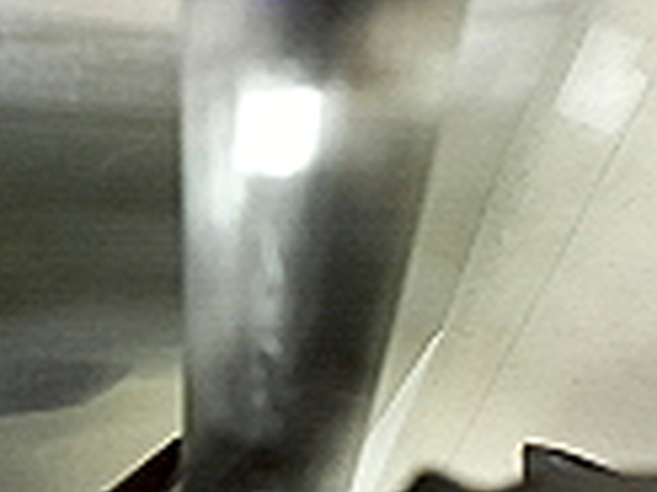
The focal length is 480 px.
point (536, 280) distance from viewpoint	0.792m
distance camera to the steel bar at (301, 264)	0.067m
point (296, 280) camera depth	0.068m
